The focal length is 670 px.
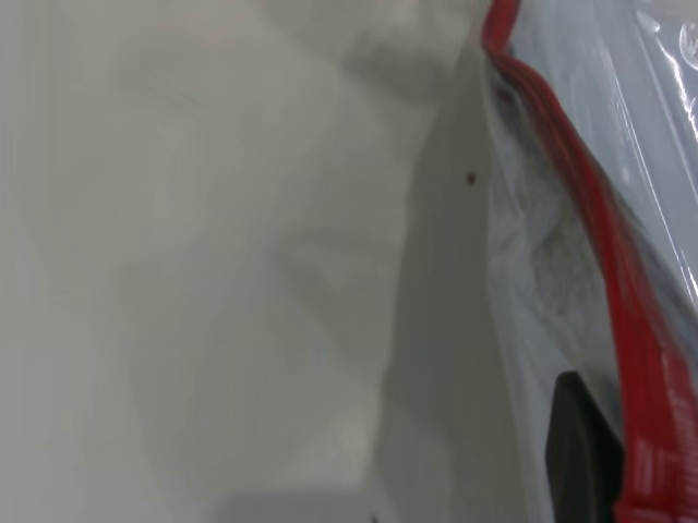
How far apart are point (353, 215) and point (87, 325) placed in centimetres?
11.1

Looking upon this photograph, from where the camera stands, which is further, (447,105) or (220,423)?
(447,105)

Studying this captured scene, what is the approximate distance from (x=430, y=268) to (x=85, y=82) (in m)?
0.164

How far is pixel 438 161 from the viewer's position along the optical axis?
28.9 centimetres

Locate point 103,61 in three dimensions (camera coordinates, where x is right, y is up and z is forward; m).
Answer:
(-0.108, 0.089, 0.287)

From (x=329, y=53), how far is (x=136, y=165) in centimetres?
9.9

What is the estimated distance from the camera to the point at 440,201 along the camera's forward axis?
0.927 feet

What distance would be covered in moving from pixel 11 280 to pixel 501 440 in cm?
19.4

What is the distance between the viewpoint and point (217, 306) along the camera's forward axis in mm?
258

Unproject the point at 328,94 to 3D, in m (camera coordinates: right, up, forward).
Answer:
(-0.012, 0.077, 0.295)

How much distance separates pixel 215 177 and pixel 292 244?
0.043 meters

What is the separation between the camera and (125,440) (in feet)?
0.789

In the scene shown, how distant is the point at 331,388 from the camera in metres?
0.251

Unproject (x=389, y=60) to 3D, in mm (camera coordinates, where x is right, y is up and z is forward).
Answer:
(15, 95, 304)

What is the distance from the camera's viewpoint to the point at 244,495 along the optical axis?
0.776 ft

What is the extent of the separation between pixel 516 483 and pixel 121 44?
0.242m

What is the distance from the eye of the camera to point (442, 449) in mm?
247

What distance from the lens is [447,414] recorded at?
0.252 m

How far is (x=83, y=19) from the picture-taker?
293 millimetres
